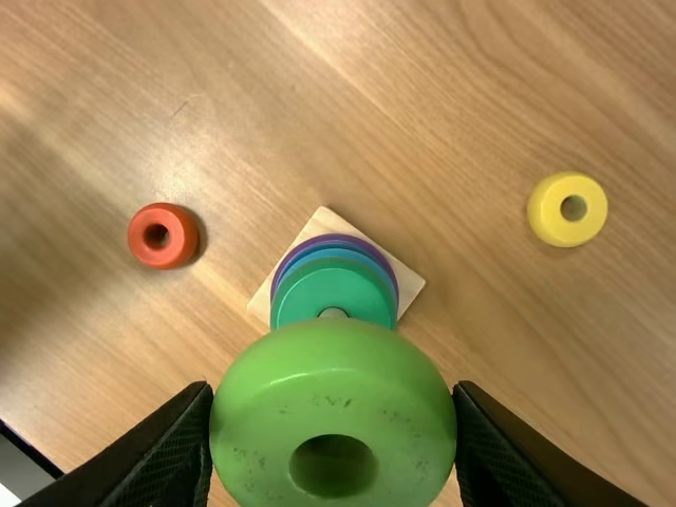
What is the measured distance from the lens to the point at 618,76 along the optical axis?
26.7cm

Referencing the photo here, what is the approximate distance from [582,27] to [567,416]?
26.5 centimetres

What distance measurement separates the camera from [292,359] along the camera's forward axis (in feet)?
0.267

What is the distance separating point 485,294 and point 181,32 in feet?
0.885

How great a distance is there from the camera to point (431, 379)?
0.086 metres

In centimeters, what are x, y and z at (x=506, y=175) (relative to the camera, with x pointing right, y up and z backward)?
(11.8, 5.3, -27.4)

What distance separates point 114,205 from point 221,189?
74mm

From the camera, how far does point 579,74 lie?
26.8 cm

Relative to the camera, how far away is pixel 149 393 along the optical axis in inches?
11.35

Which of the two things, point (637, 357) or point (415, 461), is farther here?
point (637, 357)

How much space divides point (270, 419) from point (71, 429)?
288 millimetres

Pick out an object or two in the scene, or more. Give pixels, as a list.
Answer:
- round yellow ring [568,209]
- purple ring [336,238]
- dark green ring [333,285]

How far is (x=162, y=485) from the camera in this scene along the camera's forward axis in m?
0.071

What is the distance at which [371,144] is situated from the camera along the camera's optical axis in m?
0.273

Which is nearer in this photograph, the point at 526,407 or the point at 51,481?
the point at 526,407

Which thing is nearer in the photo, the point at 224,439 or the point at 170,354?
the point at 224,439

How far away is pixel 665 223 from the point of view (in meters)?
0.275

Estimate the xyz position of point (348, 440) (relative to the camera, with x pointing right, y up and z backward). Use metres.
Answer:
(0.004, -0.041, -0.091)
